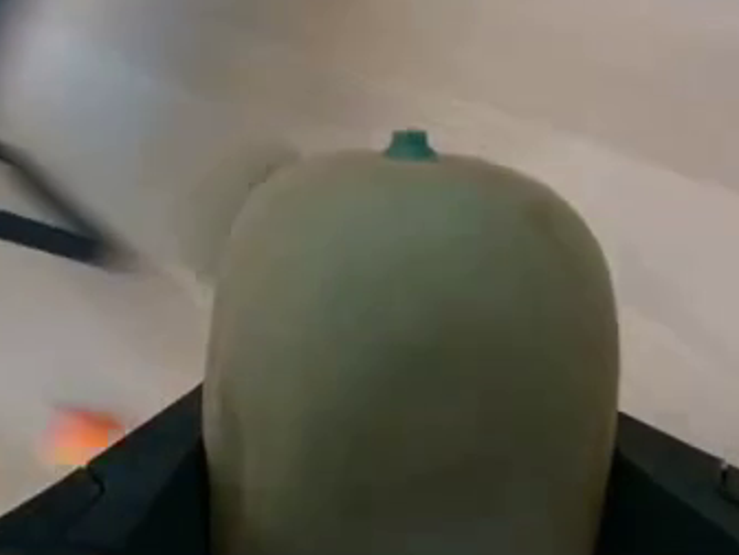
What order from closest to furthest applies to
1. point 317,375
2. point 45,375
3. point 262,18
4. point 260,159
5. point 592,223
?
point 317,375
point 592,223
point 260,159
point 262,18
point 45,375

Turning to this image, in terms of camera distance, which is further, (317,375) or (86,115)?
(86,115)

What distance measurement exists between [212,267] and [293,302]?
1.024 feet

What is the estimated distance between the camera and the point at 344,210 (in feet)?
0.238

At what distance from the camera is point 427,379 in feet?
0.230

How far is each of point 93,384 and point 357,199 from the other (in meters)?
0.380

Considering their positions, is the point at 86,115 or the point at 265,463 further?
the point at 86,115

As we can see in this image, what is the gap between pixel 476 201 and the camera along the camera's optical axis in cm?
7.4

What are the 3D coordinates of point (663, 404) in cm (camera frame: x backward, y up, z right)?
(-23.1, -4.0, 9.1)

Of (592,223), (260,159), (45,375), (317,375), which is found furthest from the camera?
(45,375)

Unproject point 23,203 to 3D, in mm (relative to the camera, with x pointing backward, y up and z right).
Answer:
(-519, 56, -264)

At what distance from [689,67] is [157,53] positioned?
1.099ft

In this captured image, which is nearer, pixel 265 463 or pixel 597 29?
pixel 265 463

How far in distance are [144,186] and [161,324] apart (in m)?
0.098

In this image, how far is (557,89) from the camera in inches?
11.11

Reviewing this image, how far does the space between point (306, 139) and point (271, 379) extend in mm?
298

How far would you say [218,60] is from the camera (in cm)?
41.8

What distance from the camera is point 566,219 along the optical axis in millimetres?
78

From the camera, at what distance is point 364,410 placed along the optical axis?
0.070 meters

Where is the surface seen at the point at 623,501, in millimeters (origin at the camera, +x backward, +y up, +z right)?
(-78, -24, 27)

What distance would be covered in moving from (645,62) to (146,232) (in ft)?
0.928

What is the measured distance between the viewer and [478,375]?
0.232ft

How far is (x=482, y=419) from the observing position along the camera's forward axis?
2.81 inches
